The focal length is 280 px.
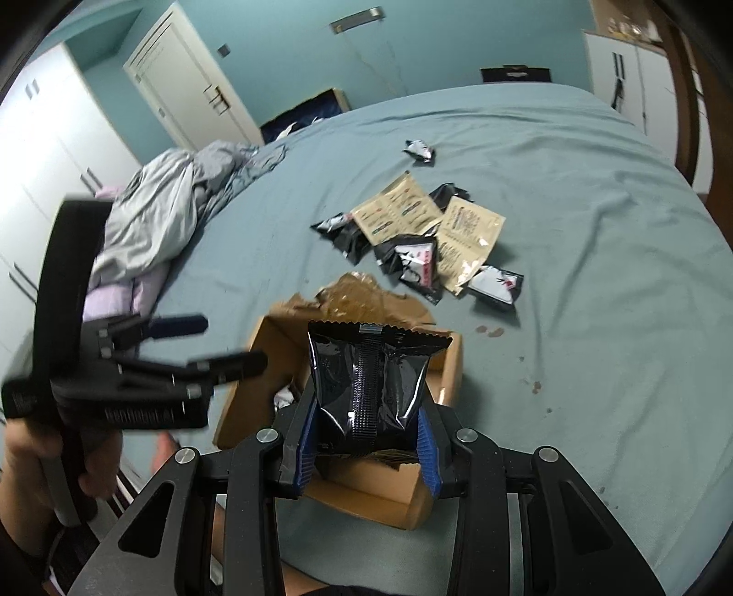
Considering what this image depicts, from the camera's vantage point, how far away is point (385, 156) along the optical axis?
49.9cm

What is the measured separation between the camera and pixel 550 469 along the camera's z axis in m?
0.056

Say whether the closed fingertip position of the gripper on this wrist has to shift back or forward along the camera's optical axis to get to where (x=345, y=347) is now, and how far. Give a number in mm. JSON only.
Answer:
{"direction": "back", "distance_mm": 24}

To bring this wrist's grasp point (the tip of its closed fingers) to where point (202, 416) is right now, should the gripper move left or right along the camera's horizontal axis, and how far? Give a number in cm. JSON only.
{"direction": "left", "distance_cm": 7.3}

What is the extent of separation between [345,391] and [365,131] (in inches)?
28.82

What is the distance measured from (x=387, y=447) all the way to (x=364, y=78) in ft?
6.417

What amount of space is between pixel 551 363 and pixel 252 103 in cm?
234.5

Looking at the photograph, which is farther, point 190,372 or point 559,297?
point 559,297

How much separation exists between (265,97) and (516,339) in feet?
7.307

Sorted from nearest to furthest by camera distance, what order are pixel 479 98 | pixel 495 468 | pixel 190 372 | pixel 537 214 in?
pixel 495 468, pixel 190 372, pixel 537 214, pixel 479 98

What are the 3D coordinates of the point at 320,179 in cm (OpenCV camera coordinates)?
(-9.6, -27.4, 54.3)

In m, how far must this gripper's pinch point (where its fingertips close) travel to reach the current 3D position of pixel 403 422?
0.038

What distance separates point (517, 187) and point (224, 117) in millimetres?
2392

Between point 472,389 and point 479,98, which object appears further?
point 479,98

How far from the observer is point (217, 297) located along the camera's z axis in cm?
43.5

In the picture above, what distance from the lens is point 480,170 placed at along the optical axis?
14.53 inches

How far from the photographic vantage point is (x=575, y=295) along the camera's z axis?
217 millimetres

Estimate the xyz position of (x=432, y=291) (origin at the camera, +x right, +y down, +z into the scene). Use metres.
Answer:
(0.068, -0.019, 0.286)

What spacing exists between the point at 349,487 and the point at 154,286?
641 mm

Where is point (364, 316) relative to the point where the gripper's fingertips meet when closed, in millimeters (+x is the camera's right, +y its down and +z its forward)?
(-2, -32, 75)

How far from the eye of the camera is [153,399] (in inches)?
3.61

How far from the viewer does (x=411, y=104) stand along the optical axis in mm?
669

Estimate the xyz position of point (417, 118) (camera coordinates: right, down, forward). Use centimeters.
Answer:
(12.9, -47.5, 57.6)

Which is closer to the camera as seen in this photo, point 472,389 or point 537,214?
point 472,389

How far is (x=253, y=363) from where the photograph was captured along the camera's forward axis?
0.157 metres

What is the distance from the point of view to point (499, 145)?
0.394 m

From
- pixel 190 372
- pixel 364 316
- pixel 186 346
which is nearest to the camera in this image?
pixel 190 372
